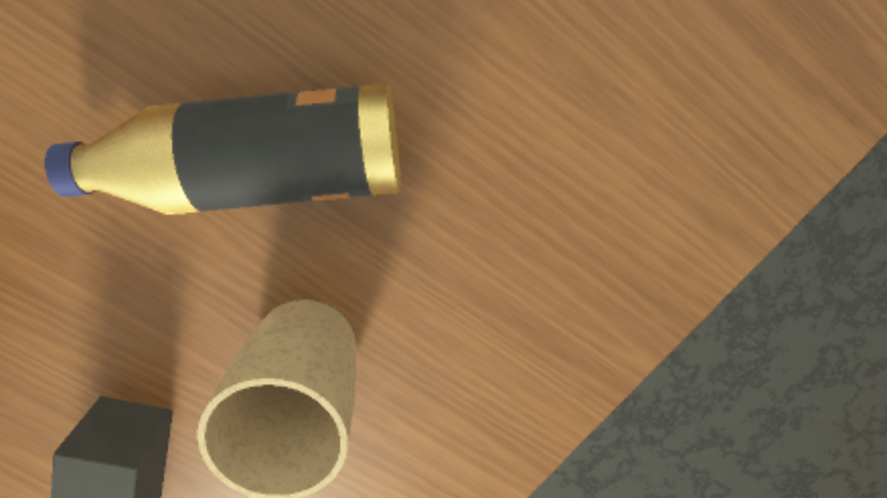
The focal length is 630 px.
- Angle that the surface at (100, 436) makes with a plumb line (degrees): 0°
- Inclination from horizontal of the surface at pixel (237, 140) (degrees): 24°
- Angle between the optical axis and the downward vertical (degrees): 21°
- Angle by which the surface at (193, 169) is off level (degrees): 0°
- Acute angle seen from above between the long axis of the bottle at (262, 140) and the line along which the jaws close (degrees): 5°
